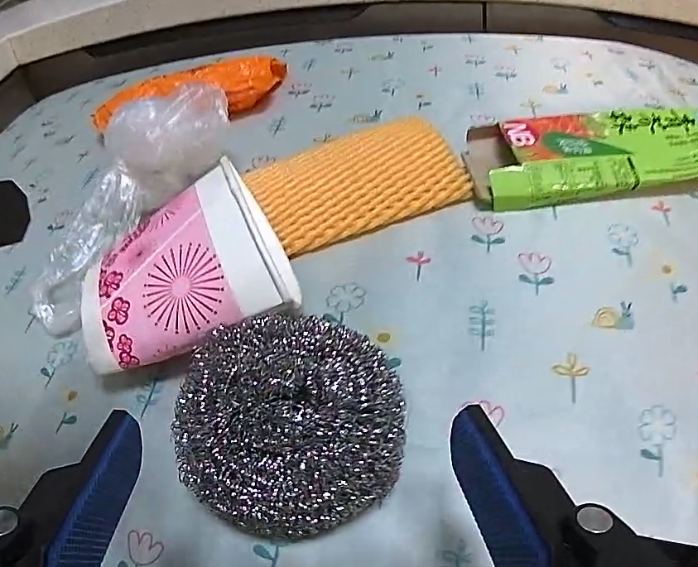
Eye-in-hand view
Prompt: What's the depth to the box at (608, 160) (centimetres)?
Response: Its depth is about 23.3 cm.

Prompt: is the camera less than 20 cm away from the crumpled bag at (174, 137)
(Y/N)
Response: N

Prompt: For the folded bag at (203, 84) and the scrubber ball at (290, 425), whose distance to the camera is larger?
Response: The folded bag, I'd say.

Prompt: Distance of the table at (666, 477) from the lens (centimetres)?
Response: 14.6 cm, roughly.

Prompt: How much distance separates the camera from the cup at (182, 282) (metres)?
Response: Roughly 0.180 m from the viewpoint.

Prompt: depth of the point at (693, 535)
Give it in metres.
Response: 0.130 m.

